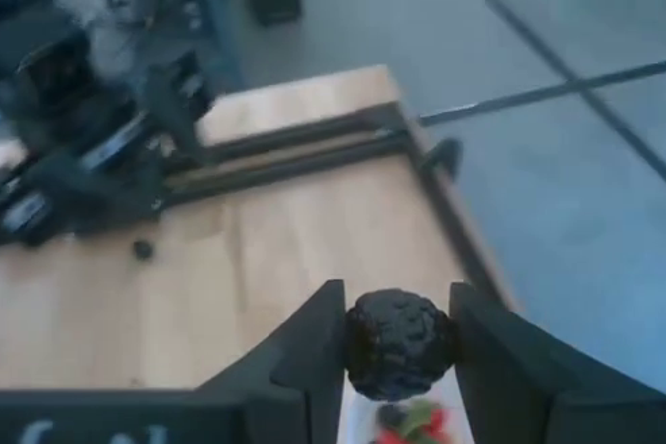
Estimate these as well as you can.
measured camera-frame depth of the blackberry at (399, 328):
0.09 m
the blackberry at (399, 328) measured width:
0.02 m
